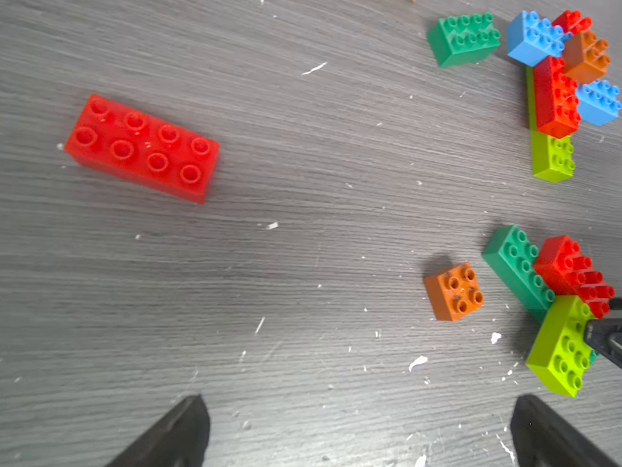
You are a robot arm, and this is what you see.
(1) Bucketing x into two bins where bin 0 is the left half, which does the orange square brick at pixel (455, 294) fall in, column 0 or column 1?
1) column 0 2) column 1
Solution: 2
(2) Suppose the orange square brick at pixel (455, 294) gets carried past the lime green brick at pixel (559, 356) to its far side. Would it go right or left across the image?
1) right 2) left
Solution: 1
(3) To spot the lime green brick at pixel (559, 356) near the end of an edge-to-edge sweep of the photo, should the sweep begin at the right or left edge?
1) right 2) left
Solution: 2
